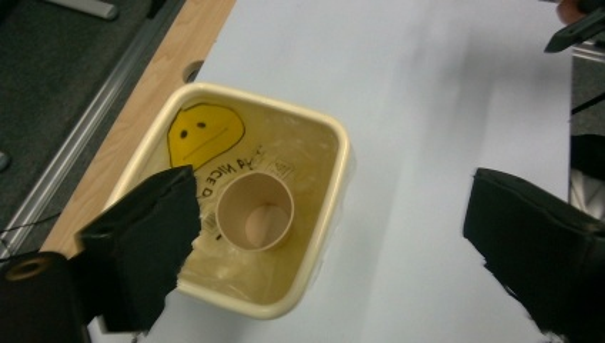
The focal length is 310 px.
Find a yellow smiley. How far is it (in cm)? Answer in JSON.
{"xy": [207, 130], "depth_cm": 29.9}
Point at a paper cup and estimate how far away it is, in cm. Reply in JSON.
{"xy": [254, 206], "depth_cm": 35.3}
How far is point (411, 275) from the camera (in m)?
0.339
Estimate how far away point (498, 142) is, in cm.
39.1
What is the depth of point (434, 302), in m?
0.328
